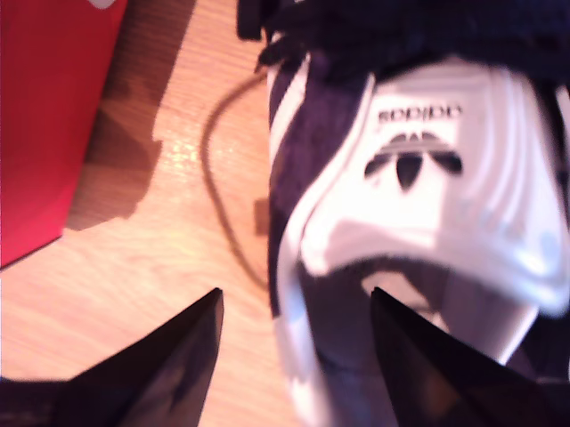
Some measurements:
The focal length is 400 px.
How much farther from the camera is the surface at [8, 53] than the surface at [528, 396] (mm)? Approximately 57 mm
Any idea how far the surface at [223, 229] is from the surface at [233, 116] (mm)? Approximately 54 mm
Need depth of the surface at [200, 140] from the camera. Use mm. Approximately 187 mm
How far away does the surface at [223, 229] sit from the point where this was shot (mm)? Approximately 198 mm
Would you say the surface at [233, 116] sits under 100 mm away from the camera? No
How far from the surface at [216, 400] is the surface at [8, 53] (mm)? Approximately 191 mm
